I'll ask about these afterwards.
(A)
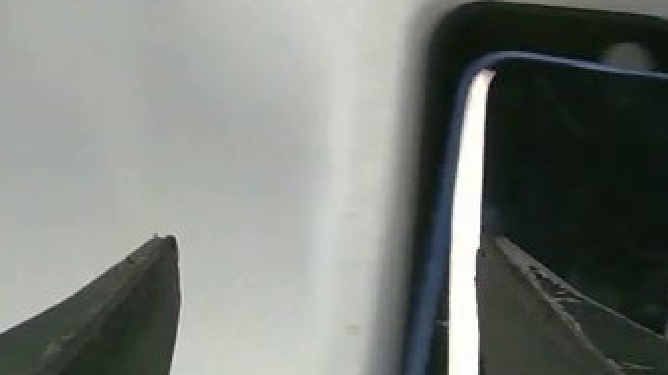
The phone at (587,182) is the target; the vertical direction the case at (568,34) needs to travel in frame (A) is down.
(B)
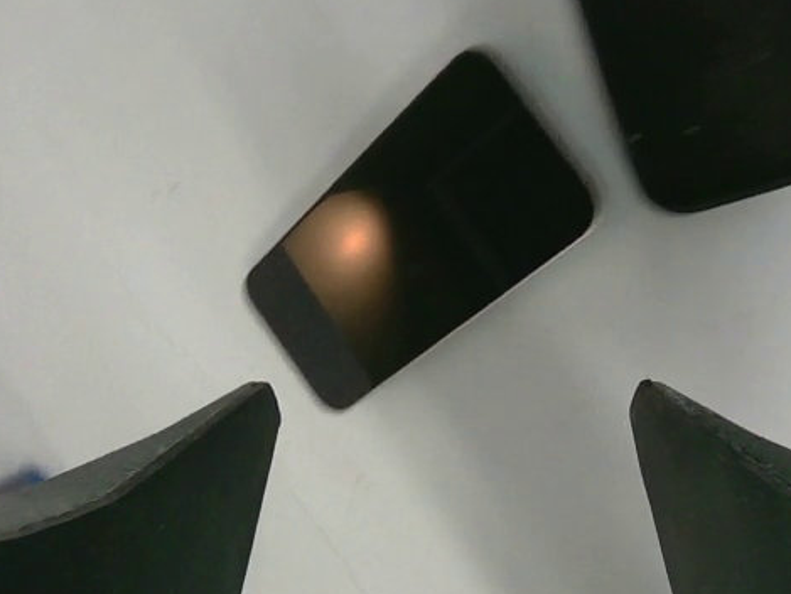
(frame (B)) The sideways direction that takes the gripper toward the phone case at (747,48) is right.
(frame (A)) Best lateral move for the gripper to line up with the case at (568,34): right.
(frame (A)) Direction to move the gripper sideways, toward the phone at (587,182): right.
